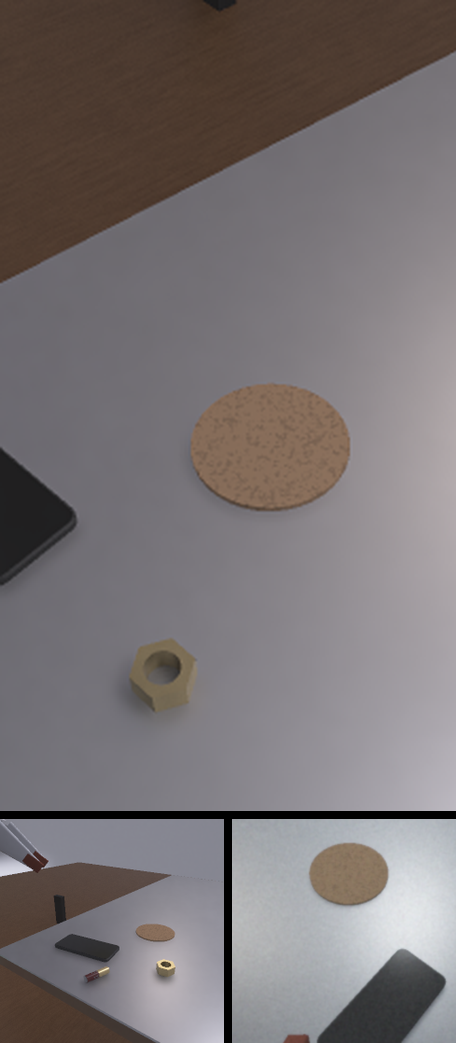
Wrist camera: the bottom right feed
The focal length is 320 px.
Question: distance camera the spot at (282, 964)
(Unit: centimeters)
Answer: approx. 37.7 cm

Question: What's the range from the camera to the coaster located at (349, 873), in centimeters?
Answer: approx. 43.1 cm

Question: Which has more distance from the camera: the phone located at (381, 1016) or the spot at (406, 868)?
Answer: the spot at (406, 868)

